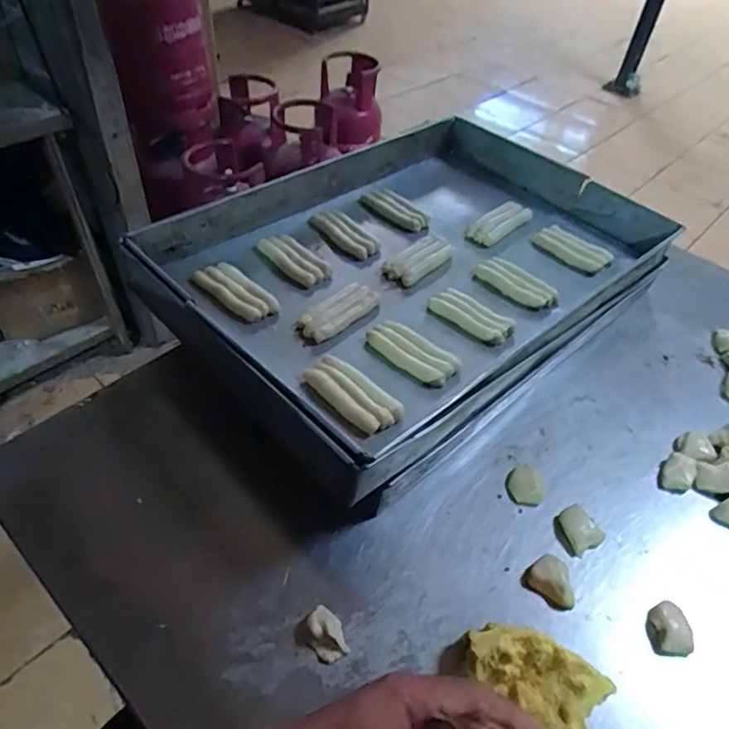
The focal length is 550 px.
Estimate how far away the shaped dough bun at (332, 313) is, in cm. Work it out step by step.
Edges: (301, 337), (371, 289)
Physical span ~ 9.8 cm
Span in the image = sqrt((371 - 301)**2 + (337 - 289)**2) = 85 px
Distance from the camera = focal length * physical span / span in the image = 550 * 9.8 / 85 = 63.4 cm
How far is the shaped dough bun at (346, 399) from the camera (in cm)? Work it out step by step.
Edges: (313, 364), (394, 424)
Physical span ~ 10.1 cm
Span in the image = sqrt((394 - 313)**2 + (424 - 364)**2) = 101 px
Distance from the camera = focal length * physical span / span in the image = 550 * 10.1 / 101 = 55.0 cm
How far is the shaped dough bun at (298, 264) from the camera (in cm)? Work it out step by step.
Edges: (263, 238), (322, 281)
Physical span ~ 9.3 cm
Span in the image = sqrt((322 - 263)**2 + (281 - 238)**2) = 73 px
Distance from the camera = focal length * physical span / span in the image = 550 * 9.3 / 73 = 70.1 cm
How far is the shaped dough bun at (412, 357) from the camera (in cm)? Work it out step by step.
Edges: (371, 328), (451, 377)
Physical span ~ 10.3 cm
Span in the image = sqrt((451 - 371)**2 + (377 - 328)**2) = 94 px
Distance from the camera = focal length * physical span / span in the image = 550 * 10.3 / 94 = 60.3 cm
